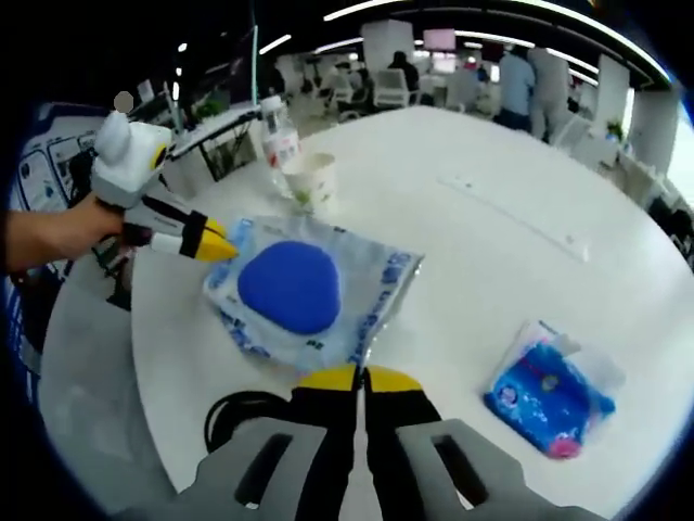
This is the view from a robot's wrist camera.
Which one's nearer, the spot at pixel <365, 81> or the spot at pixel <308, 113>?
The nearer one is the spot at pixel <365, 81>.
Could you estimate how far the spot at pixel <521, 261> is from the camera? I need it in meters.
I'd estimate 0.23 meters.
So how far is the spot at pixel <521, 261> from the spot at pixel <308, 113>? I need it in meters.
It's about 4.77 meters.
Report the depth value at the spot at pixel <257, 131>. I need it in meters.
About 1.56 meters from the camera.
